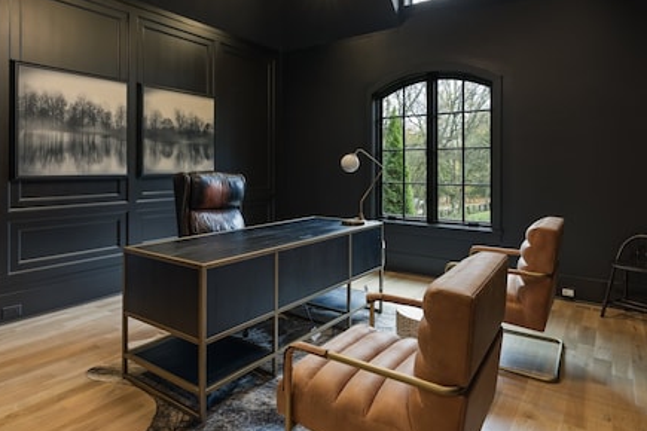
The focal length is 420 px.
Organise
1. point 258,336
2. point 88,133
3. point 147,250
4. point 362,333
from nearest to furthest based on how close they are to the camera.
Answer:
point 362,333 < point 147,250 < point 258,336 < point 88,133

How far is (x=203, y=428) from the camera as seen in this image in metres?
2.06

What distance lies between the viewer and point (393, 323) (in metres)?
3.40

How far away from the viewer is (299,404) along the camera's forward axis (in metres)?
1.53

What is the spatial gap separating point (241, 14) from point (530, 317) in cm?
450

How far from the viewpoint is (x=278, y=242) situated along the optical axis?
2.58 m

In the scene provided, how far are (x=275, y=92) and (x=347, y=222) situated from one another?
120 inches

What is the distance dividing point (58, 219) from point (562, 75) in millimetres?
4750

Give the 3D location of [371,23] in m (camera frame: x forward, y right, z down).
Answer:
(4.90, 0.58, -2.35)

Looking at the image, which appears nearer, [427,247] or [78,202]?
[78,202]

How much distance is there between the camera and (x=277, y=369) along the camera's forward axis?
260cm

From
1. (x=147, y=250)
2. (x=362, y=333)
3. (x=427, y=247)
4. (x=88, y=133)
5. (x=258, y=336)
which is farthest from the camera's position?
(x=427, y=247)

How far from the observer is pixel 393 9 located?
15.2 feet

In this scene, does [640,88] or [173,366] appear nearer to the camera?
[173,366]

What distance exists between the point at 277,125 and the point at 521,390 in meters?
4.43

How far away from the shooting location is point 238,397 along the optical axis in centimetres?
232

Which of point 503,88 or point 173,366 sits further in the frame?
point 503,88

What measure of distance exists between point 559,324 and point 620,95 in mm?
2075

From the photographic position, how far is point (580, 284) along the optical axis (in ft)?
12.8

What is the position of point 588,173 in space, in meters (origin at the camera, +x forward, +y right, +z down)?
(3.81, 2.44, -0.40)

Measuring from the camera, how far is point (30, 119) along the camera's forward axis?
3327 millimetres

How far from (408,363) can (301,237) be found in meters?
1.36

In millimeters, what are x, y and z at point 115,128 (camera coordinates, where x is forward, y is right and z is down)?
(3904, -1972, -832)
